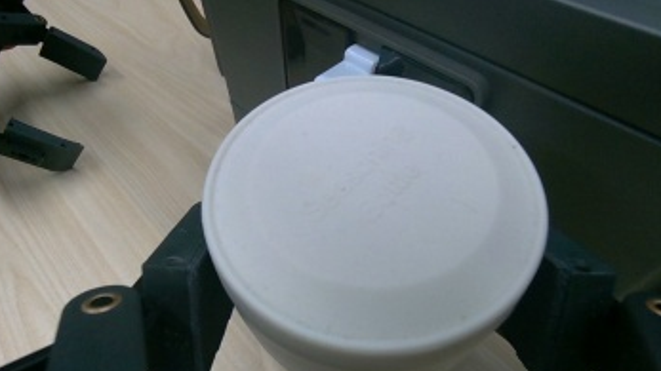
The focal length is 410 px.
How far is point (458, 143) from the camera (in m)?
0.067
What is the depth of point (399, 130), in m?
0.068
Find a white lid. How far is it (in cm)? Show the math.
Position in the image: (376, 214)
Edges: (204, 215), (545, 215)
Apparent size = 545 - 204 = 341 px
Real size ≈ 4.9 cm
Depth = focal length × real size / apparent size = 410 × 4.9 / 341 = 5.9 cm
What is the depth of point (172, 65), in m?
0.300
